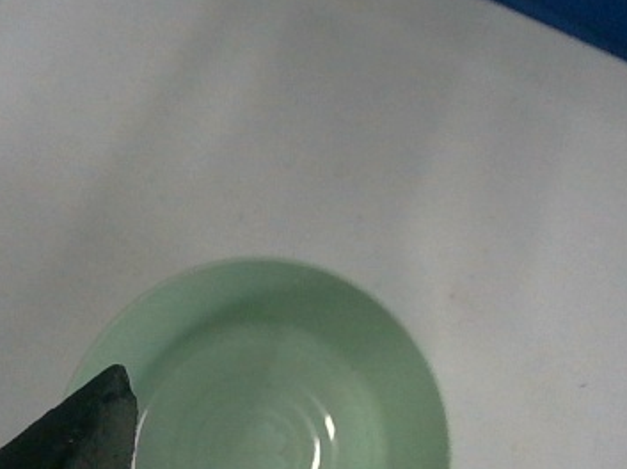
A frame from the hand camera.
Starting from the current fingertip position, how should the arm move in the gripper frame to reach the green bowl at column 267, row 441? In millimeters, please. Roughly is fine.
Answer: left by 45, down by 111, forward by 98
